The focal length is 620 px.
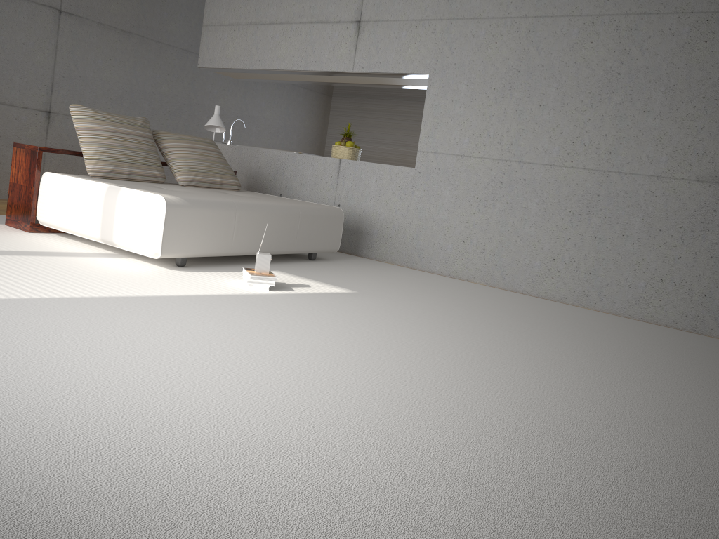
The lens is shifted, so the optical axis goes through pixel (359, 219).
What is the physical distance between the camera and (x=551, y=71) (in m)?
5.55

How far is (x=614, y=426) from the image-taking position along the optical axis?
247cm

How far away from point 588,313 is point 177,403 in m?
3.91

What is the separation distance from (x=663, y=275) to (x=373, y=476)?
4.05 metres

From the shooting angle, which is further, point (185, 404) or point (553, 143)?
point (553, 143)

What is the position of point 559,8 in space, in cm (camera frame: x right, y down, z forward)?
(178, -188, 552)

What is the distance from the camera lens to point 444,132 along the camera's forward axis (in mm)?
6121

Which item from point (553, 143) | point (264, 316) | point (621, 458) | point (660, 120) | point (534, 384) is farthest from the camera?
point (553, 143)

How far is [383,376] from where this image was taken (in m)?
2.68

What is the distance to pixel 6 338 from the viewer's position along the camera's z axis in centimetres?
248

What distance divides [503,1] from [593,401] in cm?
420

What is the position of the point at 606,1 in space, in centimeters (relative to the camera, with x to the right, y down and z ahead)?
(211, -187, 530)

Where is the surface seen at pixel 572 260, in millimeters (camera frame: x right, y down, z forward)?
(1856, 356, 5406)

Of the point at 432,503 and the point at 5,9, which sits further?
the point at 5,9

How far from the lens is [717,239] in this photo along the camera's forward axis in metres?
4.80

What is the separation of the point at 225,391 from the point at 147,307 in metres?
1.20

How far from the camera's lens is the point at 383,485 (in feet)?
5.64

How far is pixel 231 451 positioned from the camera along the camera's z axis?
1.79 m

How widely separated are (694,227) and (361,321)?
9.72ft

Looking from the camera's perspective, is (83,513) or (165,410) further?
(165,410)

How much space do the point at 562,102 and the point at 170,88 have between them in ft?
18.8

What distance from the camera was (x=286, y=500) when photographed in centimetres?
157

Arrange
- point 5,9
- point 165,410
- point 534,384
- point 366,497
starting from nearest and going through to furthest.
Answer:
1. point 366,497
2. point 165,410
3. point 534,384
4. point 5,9
